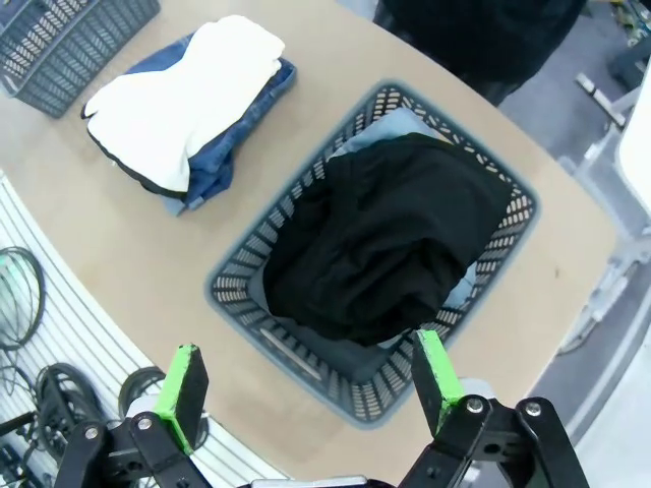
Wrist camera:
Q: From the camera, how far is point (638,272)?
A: 132.3 centimetres
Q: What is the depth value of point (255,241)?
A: 38.4 centimetres
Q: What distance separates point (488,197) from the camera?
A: 32.4 centimetres
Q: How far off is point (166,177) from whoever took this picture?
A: 41.4 centimetres
